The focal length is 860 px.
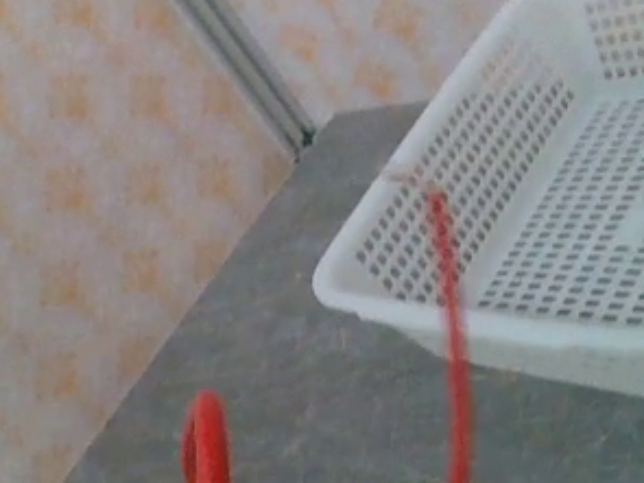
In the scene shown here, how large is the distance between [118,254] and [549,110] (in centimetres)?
45.0

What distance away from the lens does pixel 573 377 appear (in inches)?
20.20

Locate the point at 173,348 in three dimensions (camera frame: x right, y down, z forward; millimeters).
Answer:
(-145, 104, 820)

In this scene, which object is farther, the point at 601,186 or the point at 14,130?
the point at 14,130

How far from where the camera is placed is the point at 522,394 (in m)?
0.552

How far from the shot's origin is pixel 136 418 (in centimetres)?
76.6

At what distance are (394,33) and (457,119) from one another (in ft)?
0.747

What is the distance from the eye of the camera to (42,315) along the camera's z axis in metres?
0.827

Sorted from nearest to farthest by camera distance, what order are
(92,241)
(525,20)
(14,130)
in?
(525,20), (14,130), (92,241)

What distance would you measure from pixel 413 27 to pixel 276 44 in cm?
18.6

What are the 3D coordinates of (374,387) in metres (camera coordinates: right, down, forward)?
(0.036, 0.106, 0.629)

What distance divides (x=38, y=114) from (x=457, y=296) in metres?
0.454

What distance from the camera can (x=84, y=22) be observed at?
0.853 metres

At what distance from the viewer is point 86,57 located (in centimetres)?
85.6

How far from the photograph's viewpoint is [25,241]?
32.03 inches

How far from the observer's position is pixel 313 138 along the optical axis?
1025mm

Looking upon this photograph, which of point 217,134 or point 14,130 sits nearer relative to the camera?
point 14,130

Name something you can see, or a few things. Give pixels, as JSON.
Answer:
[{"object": "red cable", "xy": [208, 481]}]
